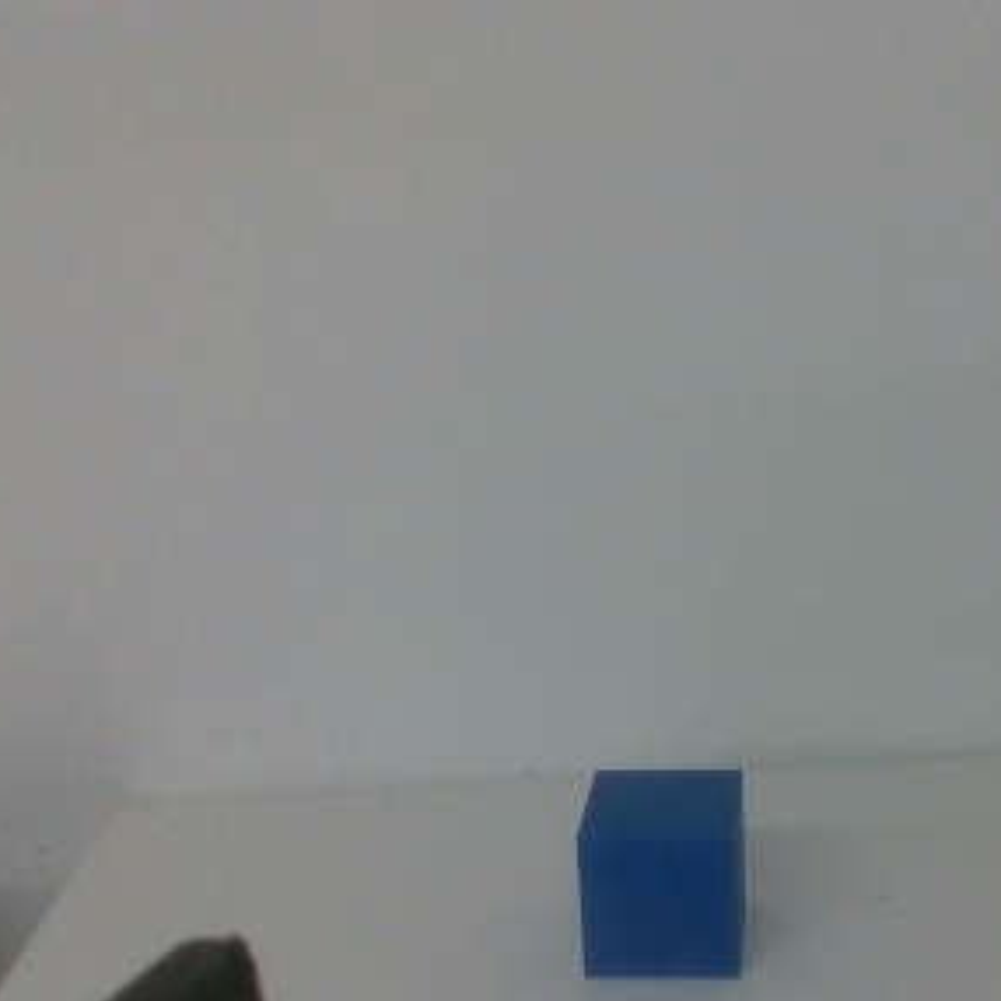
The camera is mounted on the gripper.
1. In the real world, how wide is the blue cube (cm)? Number only.
5.2
